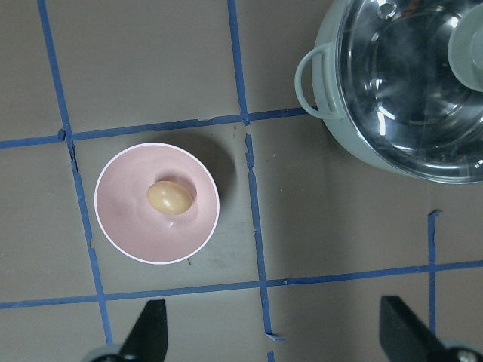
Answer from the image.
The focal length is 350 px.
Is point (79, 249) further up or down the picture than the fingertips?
up
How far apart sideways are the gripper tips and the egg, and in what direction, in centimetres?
10.9 to the left
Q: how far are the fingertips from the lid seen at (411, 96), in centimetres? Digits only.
25.6
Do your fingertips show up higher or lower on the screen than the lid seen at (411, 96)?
lower
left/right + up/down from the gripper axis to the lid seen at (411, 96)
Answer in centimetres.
14.3 to the right; 12.0 up
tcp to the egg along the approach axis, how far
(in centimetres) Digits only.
29.3
